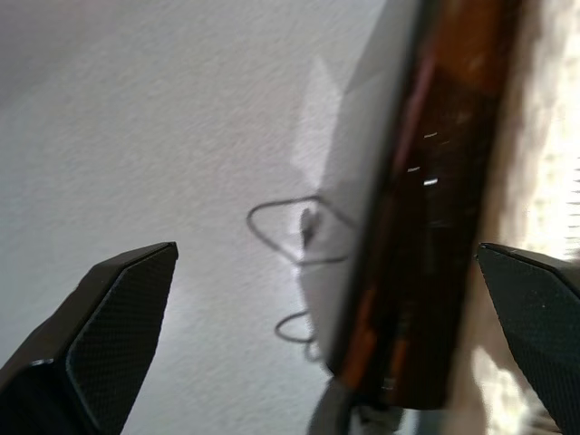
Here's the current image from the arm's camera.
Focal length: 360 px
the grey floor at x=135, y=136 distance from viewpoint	52.5 centimeters
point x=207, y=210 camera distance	50.5 centimeters
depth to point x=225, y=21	50.6 centimeters
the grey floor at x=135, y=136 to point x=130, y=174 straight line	5.7 centimeters
